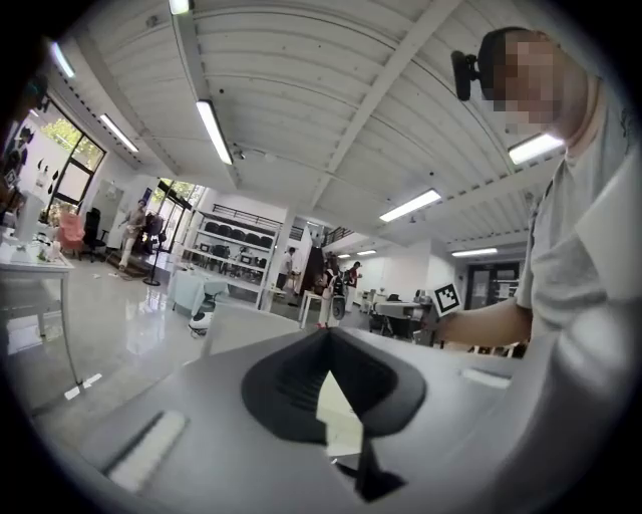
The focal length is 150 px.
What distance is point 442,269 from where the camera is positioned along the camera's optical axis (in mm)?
3694

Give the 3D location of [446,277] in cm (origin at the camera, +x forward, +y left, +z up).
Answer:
(373.3, -364.0, -67.5)

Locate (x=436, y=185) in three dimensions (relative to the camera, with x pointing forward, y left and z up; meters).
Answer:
(1.906, -1.755, 1.093)

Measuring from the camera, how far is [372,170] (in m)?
2.090

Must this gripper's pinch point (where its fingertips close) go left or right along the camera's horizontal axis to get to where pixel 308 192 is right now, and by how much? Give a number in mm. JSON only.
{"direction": "left", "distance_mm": 367}

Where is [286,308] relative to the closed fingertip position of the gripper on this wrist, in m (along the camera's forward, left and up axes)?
(3.339, 0.927, -1.244)

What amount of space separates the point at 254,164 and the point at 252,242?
1565 mm

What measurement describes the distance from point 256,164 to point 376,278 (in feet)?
16.664

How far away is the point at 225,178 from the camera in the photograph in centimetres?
310.2

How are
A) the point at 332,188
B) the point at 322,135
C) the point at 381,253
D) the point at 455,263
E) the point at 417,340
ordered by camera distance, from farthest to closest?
the point at 381,253 > the point at 455,263 > the point at 332,188 > the point at 322,135 > the point at 417,340

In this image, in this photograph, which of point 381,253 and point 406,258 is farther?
point 381,253

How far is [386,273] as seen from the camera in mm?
4981

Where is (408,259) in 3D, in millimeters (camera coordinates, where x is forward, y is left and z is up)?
(4242, -2568, -139)

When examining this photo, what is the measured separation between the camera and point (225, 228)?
2.763 metres

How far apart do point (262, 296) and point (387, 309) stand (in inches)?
134.10

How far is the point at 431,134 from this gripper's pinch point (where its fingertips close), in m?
2.131

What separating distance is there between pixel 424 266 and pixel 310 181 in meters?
3.584

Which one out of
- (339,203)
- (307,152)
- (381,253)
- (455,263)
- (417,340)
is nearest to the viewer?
(417,340)

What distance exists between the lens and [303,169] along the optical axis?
245.4cm

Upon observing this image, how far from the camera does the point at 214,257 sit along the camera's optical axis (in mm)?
2628

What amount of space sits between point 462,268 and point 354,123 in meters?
5.644

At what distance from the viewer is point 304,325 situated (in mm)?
3014

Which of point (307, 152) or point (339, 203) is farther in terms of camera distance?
point (339, 203)

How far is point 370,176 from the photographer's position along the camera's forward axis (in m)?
2.234

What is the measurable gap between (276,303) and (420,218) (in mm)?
3731

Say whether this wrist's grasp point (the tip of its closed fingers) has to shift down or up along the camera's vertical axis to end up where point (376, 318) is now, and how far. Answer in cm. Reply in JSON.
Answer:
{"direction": "down", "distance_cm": 175.0}

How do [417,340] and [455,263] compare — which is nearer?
[417,340]
